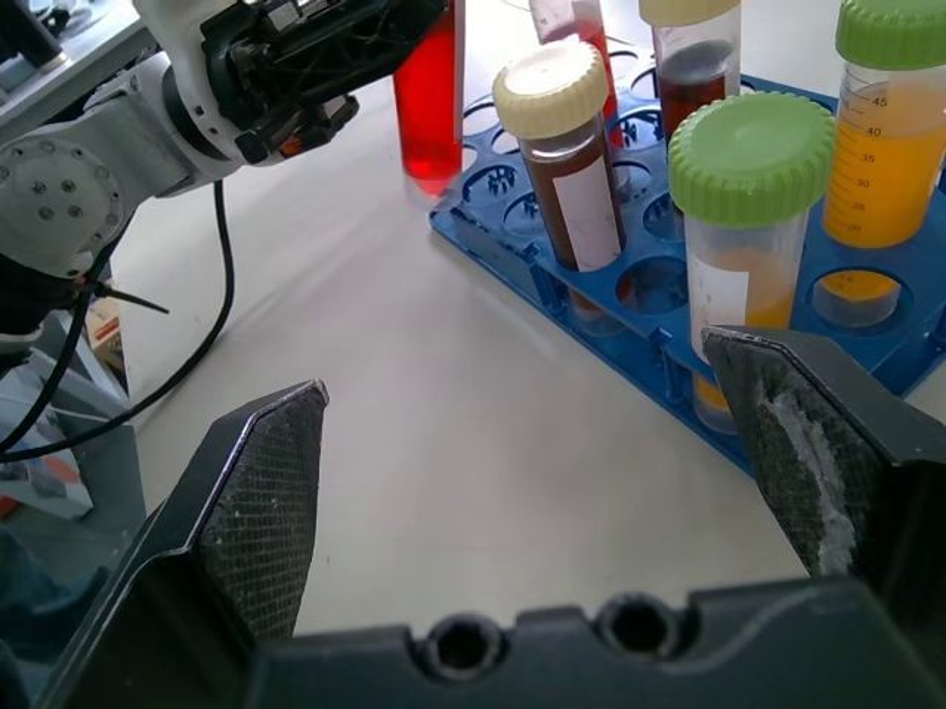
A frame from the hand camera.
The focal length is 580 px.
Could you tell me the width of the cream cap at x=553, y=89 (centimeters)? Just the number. 3.4
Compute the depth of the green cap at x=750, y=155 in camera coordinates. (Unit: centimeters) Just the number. 13.0
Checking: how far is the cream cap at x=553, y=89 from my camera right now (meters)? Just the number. 0.169
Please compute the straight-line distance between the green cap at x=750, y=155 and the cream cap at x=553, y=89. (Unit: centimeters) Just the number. 6.3
